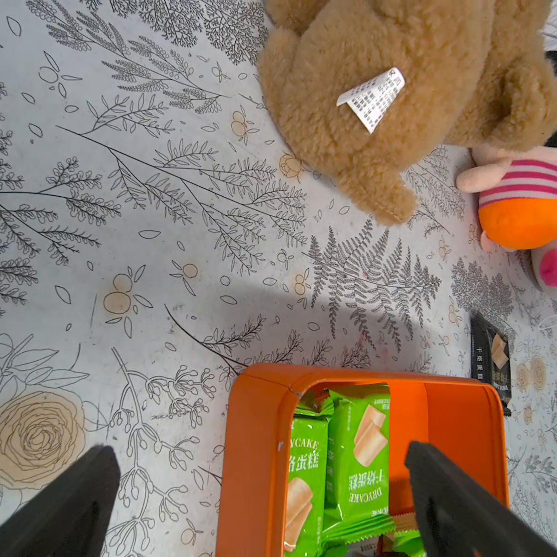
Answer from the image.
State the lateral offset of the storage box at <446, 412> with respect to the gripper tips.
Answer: right: 15.4cm
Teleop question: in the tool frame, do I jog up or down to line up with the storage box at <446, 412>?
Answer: down
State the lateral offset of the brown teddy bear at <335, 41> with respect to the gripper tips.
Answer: right: 4.3cm
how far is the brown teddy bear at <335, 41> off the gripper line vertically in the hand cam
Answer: up: 11.9cm
